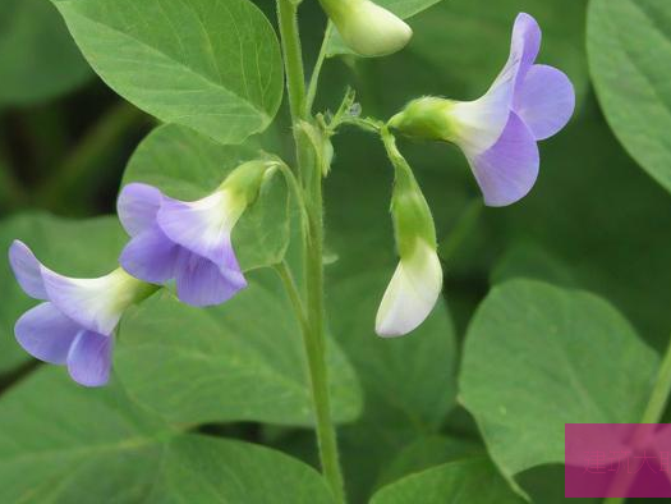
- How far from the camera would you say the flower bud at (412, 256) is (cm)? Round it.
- About 17 centimeters from the camera.
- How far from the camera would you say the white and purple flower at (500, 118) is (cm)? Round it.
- About 16 centimeters from the camera.
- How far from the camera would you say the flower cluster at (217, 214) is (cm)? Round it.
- About 16 centimeters from the camera.
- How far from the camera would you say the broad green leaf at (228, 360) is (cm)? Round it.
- About 21 centimeters from the camera.
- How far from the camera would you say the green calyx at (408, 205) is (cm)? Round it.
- About 17 centimeters from the camera.
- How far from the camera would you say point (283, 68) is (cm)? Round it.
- About 17 centimeters from the camera.
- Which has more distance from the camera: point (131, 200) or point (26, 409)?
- Point (26, 409), by depth.
